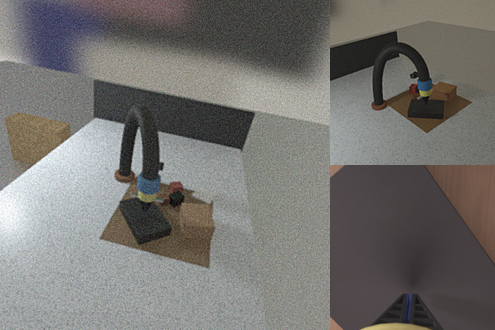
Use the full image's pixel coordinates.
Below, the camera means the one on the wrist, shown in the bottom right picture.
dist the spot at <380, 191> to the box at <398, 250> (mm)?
~40 mm
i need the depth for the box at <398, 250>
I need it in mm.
~148 mm
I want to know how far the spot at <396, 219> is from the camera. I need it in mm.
~142 mm
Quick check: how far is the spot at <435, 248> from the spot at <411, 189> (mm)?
~42 mm
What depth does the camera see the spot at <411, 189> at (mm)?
~135 mm
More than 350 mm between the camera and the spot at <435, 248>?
Nope
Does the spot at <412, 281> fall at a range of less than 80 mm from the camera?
Nope
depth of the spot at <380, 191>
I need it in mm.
~137 mm
